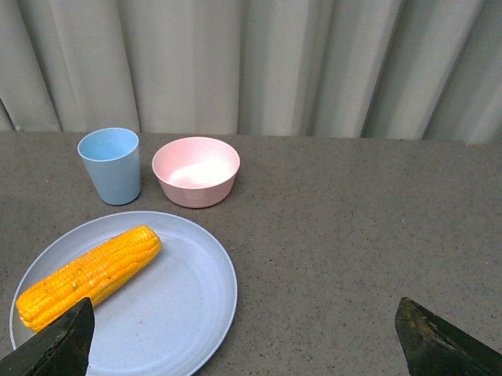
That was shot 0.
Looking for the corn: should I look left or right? Left.
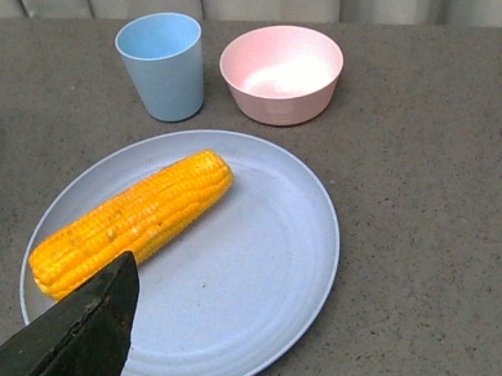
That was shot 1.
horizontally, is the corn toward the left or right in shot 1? Left.
